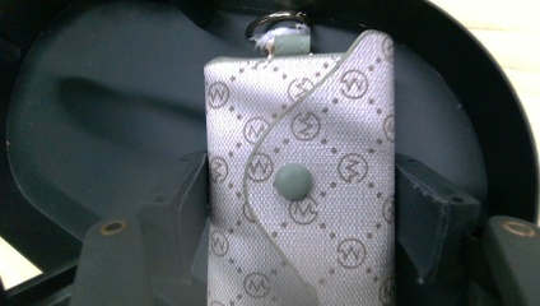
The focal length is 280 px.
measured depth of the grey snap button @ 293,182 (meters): 0.078
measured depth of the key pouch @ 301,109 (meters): 0.079
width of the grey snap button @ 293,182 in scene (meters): 0.010
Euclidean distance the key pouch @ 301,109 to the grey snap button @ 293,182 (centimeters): 2.1
